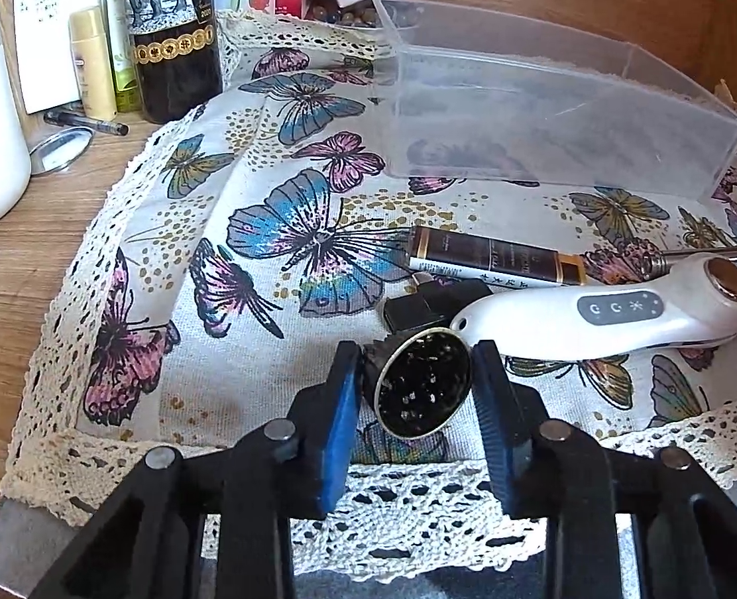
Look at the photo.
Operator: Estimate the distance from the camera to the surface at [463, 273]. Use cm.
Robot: 16.1 centimeters
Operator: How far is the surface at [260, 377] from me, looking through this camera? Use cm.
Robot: 12.9 centimeters
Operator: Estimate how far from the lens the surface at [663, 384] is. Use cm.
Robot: 13.2 centimeters
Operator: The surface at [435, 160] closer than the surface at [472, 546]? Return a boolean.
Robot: false
